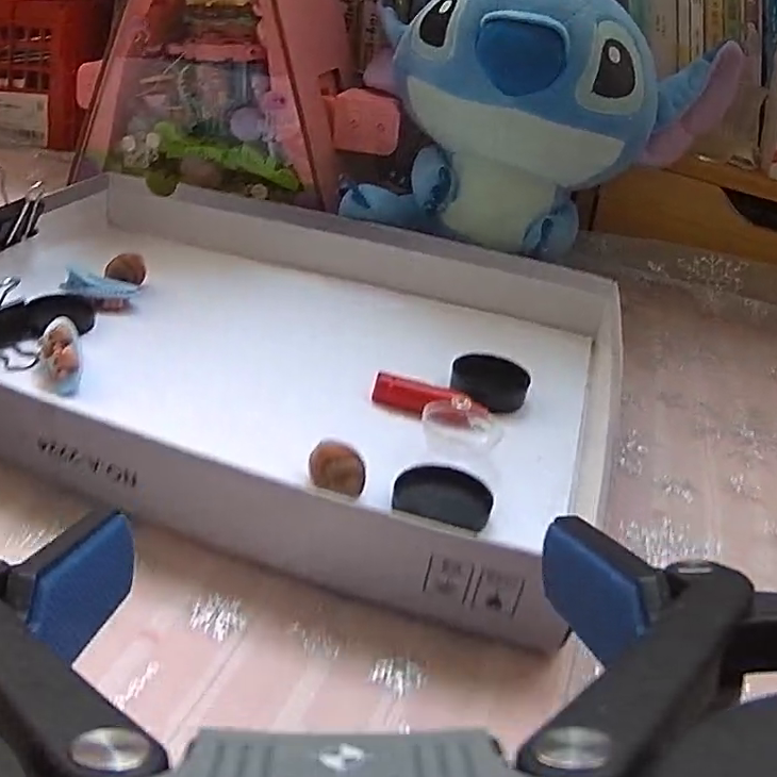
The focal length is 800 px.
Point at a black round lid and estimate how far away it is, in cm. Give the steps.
Pixel: (428, 491)
Endpoints: (395, 481), (491, 508)
Size in the image = √((491 − 395)² + (508 − 481)²) = 100 px
Physical size ≈ 3.4 cm
Distance from the camera = focal length × physical size / size in the image = 800 × 3.4 / 100 = 27.2 cm
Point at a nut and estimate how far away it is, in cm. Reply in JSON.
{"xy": [333, 467], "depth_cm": 25.4}
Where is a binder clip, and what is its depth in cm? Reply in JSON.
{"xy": [14, 221], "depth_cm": 37.7}
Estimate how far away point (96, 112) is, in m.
0.470
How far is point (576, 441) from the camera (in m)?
0.306
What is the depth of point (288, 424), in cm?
29.6
